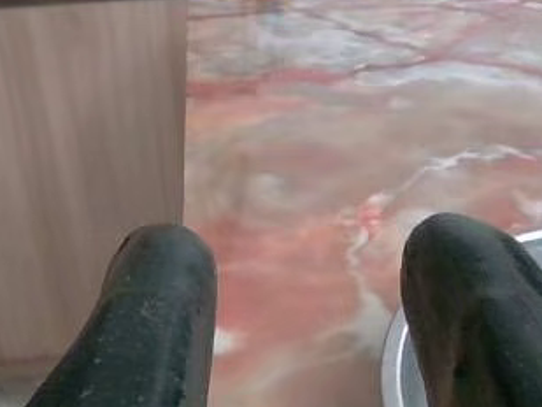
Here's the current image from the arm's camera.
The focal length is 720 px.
Who is nearer to the camera, the point at [281, 337] or the point at [120, 176]?
the point at [281, 337]
which is deeper the point at [358, 55] or the point at [439, 107]
the point at [358, 55]
Tell me the distance from the viewpoint to the point at [195, 171].
401 millimetres
camera to the point at [523, 48] distance pls
592 millimetres
how far is the point at [523, 48] from the point at [439, 107] in real life
165 millimetres
camera to the point at [207, 158] distance pls
415 millimetres
Find the distance between the point at [207, 158] and the point at [358, 55].
226 millimetres
Give me the direct distance from the point at [120, 176] to the point at [195, 171].
670 millimetres
